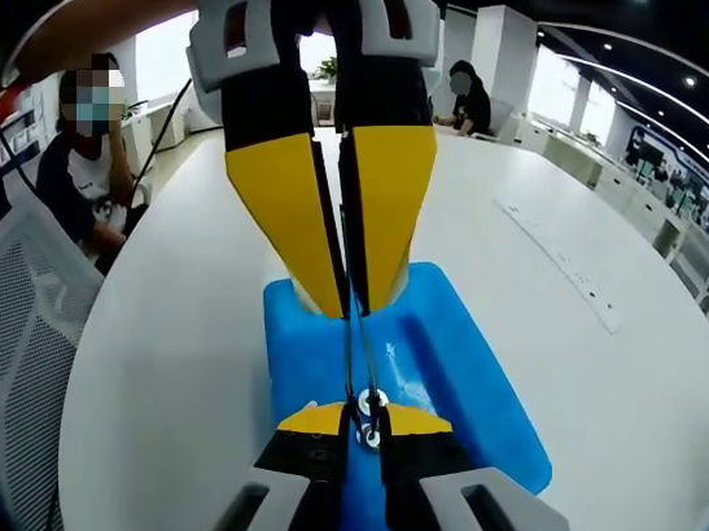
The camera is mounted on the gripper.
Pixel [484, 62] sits 112.1 in from the camera.
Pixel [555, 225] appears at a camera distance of 15.1 in.
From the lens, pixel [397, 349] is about 7.6 in away.
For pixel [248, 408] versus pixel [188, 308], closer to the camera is pixel [248, 408].
